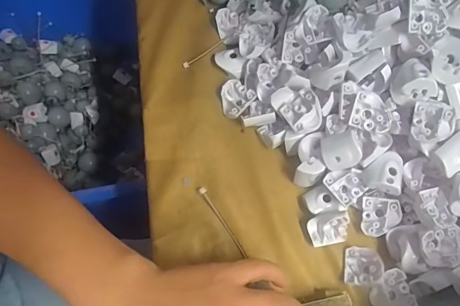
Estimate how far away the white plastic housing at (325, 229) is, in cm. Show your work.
Endpoints: (306, 227), (347, 227)
Physical size ≈ 3.4 cm
Size in pixels = 347 - 306 = 41 px
Focal length ≈ 400 px
Depth = focal length * physical size / size in pixels = 400 * 3.4 / 41 = 33.2 cm
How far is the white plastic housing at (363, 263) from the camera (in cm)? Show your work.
Endpoints: (343, 266), (384, 266)
Physical size ≈ 3.2 cm
Size in pixels = 384 - 343 = 41 px
Depth = focal length * physical size / size in pixels = 400 * 3.2 / 41 = 31.2 cm
